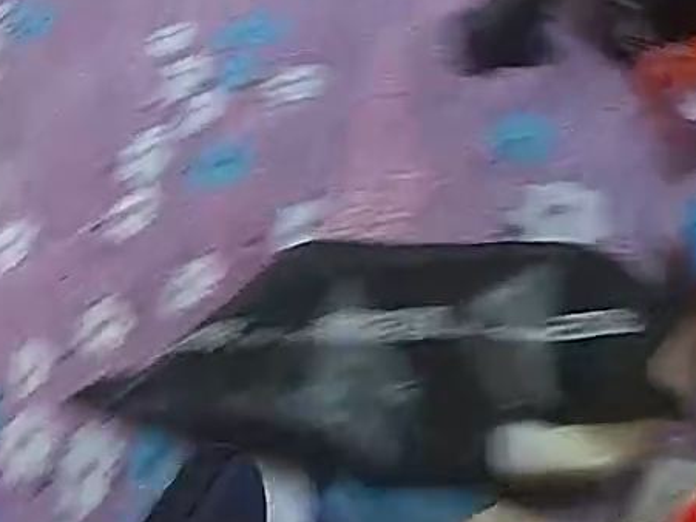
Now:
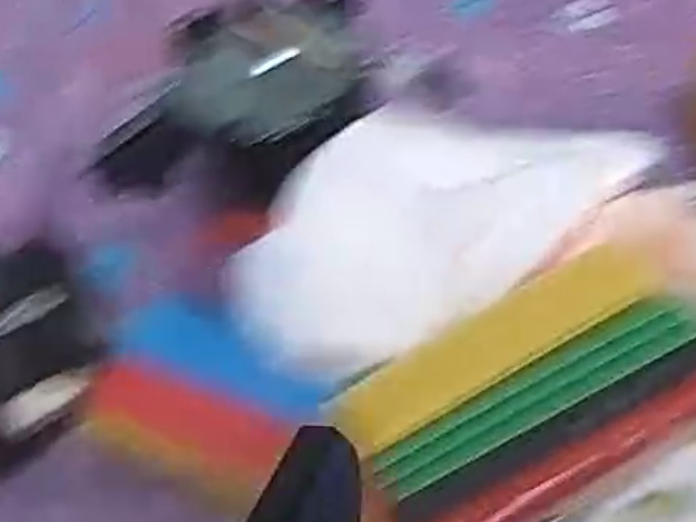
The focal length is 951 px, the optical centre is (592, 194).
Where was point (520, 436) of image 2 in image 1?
out of view
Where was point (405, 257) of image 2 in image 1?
out of view
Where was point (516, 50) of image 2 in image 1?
out of view
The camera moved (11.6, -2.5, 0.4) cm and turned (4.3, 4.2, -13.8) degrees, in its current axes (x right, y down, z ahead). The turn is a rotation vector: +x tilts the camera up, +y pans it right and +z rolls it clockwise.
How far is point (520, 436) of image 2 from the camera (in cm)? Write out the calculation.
In image 1: out of view, so can't triangulate
Depth by eye ~ 19.2 cm
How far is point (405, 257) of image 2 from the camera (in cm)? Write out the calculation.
In image 1: out of view, so can't triangulate
Depth by eye ~ 22.2 cm
